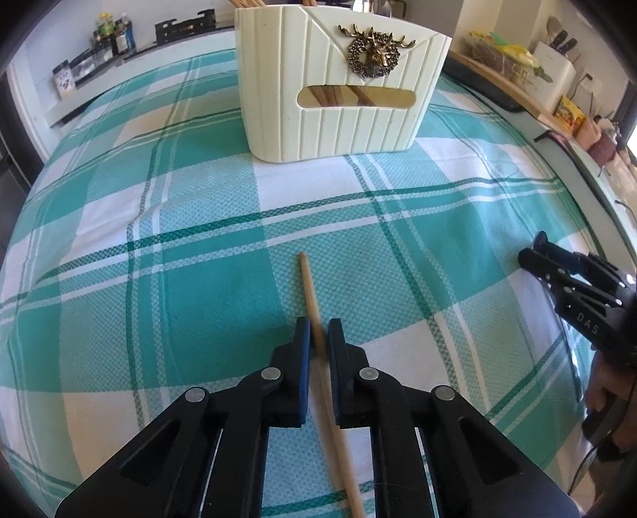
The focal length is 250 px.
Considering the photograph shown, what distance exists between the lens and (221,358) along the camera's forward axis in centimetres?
11.3

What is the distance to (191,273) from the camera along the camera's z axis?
0.133 m

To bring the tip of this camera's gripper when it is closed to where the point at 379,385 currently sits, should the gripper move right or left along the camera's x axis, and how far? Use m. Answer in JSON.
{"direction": "right", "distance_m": 0.021}

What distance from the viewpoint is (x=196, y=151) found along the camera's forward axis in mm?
187

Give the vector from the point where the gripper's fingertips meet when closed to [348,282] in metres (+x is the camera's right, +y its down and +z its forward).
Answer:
(0.019, -0.024, 0.008)

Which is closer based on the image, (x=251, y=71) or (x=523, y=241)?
(x=251, y=71)

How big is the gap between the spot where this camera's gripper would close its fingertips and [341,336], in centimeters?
2.8

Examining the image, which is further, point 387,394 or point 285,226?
point 285,226

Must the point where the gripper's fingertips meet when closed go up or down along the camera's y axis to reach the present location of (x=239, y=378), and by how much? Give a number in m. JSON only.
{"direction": "down", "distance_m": 0.022}

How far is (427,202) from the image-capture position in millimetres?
177

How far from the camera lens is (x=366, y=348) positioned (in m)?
0.121

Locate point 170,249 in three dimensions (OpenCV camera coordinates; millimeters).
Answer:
(-94, -9, 139)

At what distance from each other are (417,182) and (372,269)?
0.100m

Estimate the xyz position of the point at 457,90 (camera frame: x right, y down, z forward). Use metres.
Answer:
(0.291, -0.358, 0.353)

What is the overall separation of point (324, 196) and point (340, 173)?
0.028m

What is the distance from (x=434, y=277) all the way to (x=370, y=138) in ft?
0.404

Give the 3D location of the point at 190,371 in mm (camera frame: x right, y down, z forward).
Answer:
(-66, 56, 107)

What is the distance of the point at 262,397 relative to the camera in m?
0.068

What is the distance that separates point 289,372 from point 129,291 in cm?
11.7

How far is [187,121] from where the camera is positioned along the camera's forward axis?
215 millimetres

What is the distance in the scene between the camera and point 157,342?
0.365 ft

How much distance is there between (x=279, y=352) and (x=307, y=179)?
127mm

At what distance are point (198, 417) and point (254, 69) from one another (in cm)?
17.6

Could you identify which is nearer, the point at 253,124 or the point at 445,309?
the point at 445,309

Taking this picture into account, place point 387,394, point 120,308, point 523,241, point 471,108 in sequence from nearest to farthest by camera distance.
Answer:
point 387,394 < point 120,308 < point 523,241 < point 471,108

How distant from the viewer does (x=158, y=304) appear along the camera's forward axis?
122 mm

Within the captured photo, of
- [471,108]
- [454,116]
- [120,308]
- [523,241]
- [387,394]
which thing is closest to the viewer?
[387,394]
